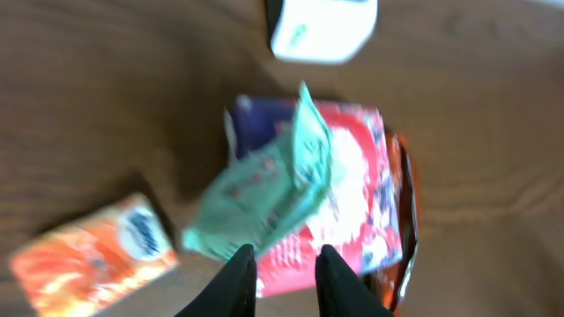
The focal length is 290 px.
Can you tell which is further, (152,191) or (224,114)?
(224,114)

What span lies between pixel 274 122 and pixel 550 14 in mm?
586

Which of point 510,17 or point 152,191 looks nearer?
point 152,191

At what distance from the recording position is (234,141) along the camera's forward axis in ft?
0.639

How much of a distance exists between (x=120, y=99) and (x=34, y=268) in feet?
0.392

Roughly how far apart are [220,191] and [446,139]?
0.937 ft

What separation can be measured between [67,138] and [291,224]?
16.8 centimetres

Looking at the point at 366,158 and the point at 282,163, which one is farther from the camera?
the point at 366,158

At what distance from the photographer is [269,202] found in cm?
14.8

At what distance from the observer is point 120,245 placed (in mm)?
170

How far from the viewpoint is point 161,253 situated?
177 mm

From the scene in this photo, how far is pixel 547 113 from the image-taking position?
0.424 m

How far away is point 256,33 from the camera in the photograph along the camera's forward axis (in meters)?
0.264

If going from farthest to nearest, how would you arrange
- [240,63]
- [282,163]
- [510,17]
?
[510,17]
[240,63]
[282,163]

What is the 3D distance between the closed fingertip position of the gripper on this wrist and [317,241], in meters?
0.096

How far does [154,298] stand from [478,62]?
1.512 feet

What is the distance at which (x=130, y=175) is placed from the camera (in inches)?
8.07

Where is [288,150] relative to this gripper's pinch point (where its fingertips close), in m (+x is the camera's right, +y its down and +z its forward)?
(0.004, -0.039, 0.062)

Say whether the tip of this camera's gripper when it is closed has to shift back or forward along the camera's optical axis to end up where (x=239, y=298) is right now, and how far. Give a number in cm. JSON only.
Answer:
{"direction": "back", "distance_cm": 2.3}

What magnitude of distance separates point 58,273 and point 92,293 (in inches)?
0.84

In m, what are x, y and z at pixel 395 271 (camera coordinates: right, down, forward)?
(0.092, 0.093, 0.236)

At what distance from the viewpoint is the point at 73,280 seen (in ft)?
0.521

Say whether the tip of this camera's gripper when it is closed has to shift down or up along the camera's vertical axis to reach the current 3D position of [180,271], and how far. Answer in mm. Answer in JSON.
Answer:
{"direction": "down", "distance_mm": 48}

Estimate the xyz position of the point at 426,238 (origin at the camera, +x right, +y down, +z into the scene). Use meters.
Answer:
(0.147, 0.082, 0.294)

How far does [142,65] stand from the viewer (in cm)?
22.2

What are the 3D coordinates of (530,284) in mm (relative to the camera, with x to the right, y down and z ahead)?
(297, 152, 341)

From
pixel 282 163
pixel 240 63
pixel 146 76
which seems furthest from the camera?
pixel 240 63
